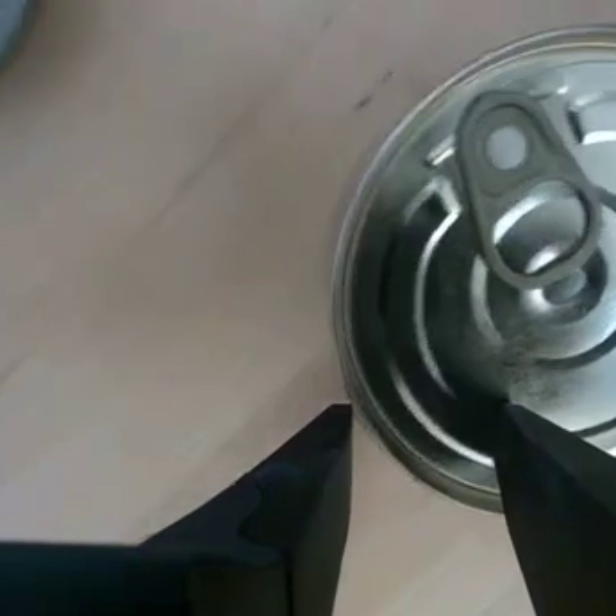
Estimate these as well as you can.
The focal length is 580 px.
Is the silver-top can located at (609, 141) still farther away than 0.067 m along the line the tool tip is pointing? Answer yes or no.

no

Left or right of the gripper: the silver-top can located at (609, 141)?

right

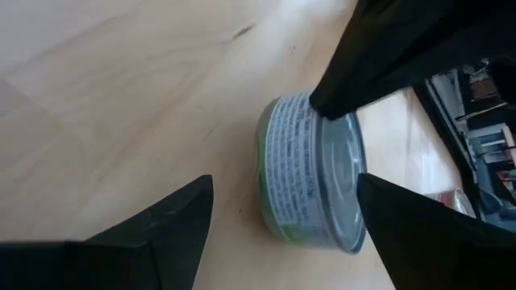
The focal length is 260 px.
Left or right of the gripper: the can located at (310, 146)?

right

